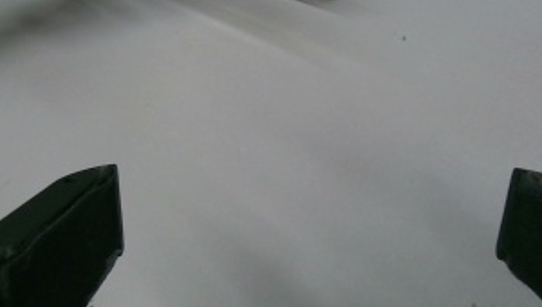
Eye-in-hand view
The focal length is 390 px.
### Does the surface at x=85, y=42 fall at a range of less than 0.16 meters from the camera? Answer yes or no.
No.

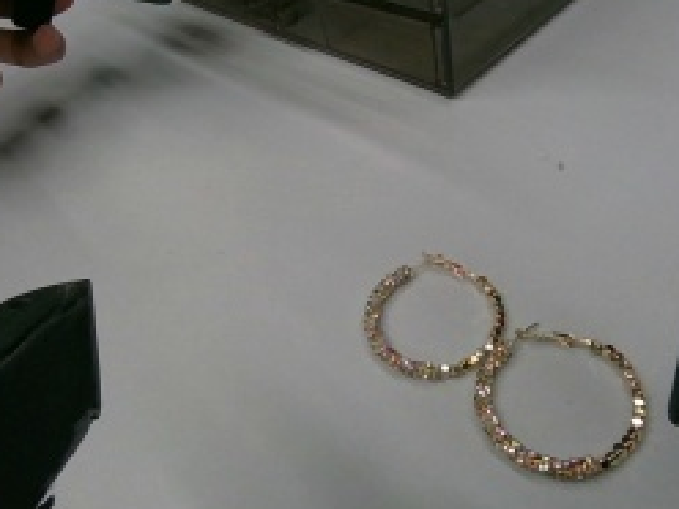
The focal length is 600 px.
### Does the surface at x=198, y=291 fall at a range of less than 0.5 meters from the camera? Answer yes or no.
Yes.

